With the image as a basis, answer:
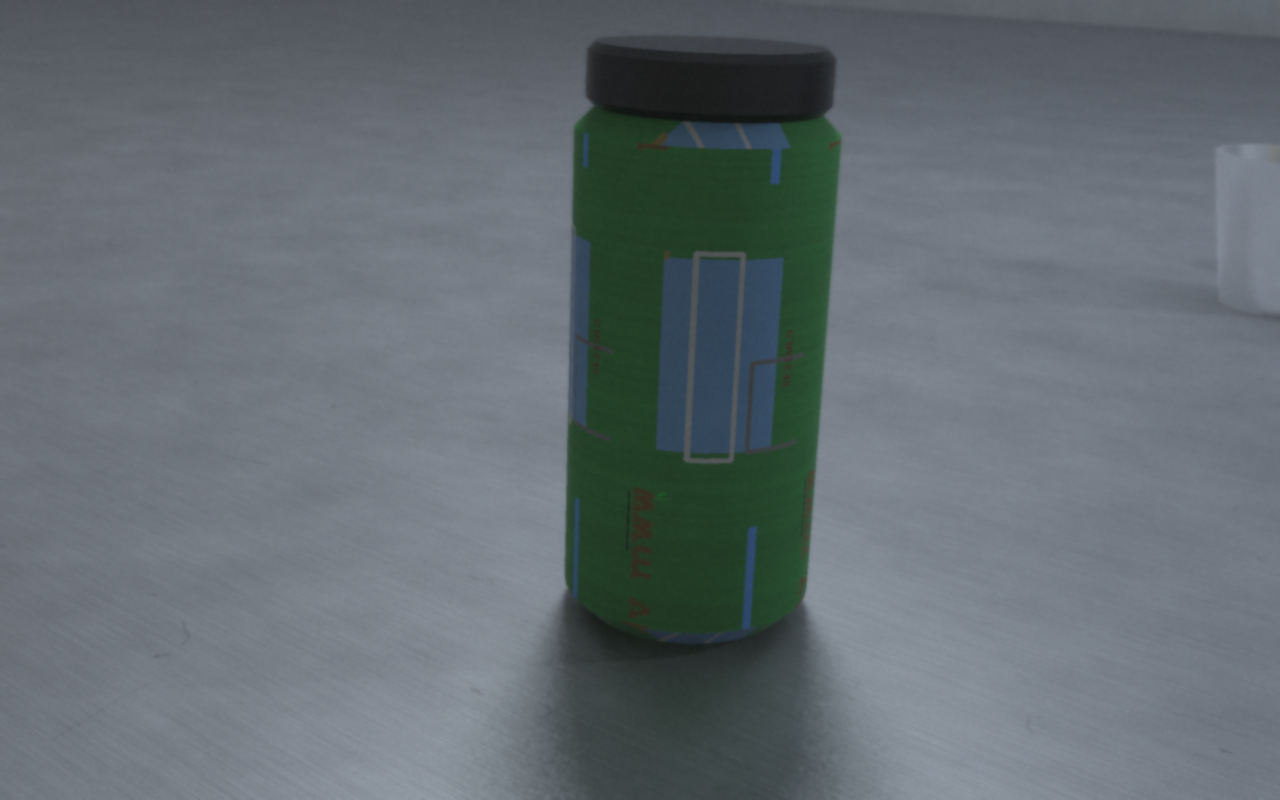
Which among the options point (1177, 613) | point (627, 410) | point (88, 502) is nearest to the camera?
point (627, 410)

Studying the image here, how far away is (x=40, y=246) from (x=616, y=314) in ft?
1.74

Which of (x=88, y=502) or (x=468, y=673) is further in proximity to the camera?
(x=88, y=502)

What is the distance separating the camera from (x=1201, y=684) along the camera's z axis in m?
0.35

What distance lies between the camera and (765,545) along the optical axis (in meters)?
0.35

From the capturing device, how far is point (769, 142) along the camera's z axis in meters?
0.32

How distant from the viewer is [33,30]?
2.14 metres

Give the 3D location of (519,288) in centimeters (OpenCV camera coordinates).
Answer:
(-5.9, -5.5, 70.7)

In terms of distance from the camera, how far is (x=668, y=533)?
1.125ft

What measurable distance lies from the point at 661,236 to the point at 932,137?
1.05m

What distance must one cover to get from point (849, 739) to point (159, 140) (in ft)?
3.15

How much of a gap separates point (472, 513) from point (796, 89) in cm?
17.6

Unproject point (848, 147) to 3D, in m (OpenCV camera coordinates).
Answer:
(0.180, -0.218, 1.237)

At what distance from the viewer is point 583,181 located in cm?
33.5

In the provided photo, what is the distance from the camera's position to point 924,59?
222.2cm

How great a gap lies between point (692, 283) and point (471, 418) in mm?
209

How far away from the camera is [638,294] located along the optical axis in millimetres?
328

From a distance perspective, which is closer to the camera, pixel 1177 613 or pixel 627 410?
pixel 627 410

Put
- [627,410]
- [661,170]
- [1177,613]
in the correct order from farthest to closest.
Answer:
1. [1177,613]
2. [627,410]
3. [661,170]

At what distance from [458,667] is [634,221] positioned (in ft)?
0.37

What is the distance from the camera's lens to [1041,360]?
2.024ft

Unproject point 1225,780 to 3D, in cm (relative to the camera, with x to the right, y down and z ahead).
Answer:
(12.6, 8.2, 30.7)
